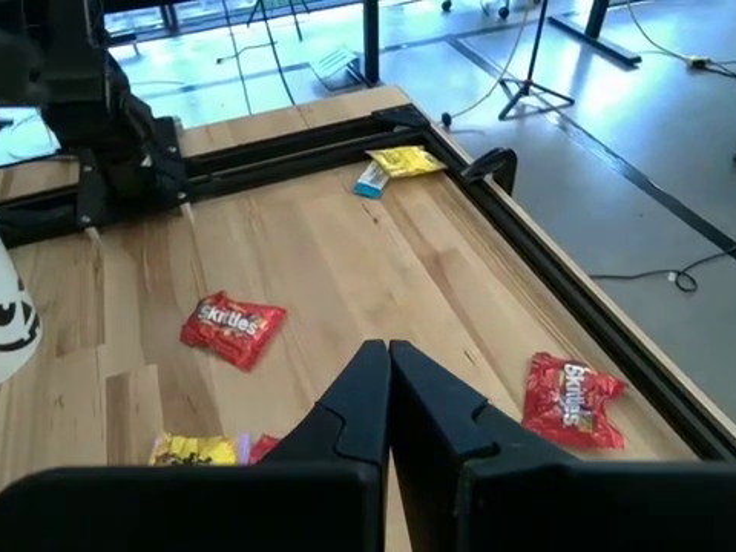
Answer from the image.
ok so the spot at pixel (235, 74) and the spot at pixel (451, 446), which one is further away from the camera in this shot

That would be the spot at pixel (235, 74).

Check which of the spot at pixel (601, 204) and the spot at pixel (40, 247) is farther from the camera.

The spot at pixel (601, 204) is farther.

What's the z-distance of the spot at pixel (2, 190) from the camera?

About 0.609 meters.

The spot at pixel (601, 204) is how far from the spot at pixel (235, 74)?

About 2.054 meters.

Does the spot at pixel (617, 154) or the spot at pixel (511, 175) sit farther from the camera?

My answer is the spot at pixel (617, 154).

